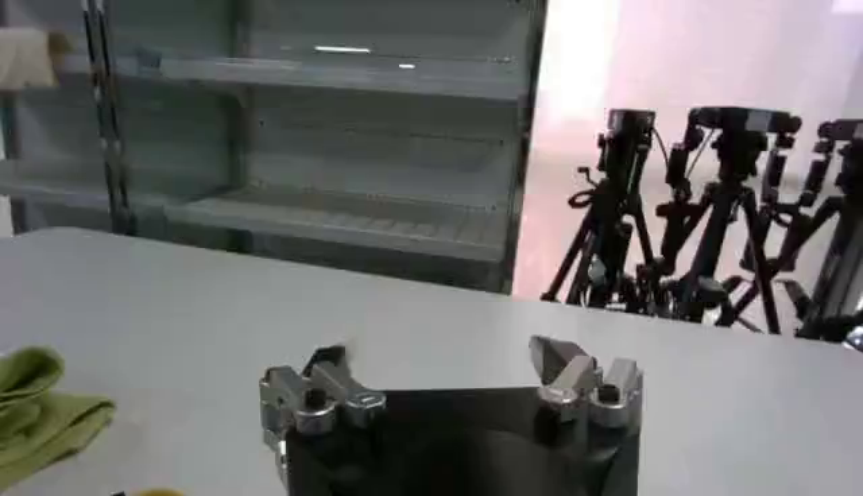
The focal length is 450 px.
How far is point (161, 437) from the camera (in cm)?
31.0
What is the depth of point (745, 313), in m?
1.298
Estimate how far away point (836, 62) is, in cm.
128.5
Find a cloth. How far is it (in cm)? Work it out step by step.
Position in the image: (31, 47)
Endpoints: (31, 28), (31, 86)
Span in the image = 86 - 28 = 58 px
Real span ≈ 14.2 cm
Distance = focal length * real span / span in the image = 450 * 14.2 / 58 = 110.2 cm
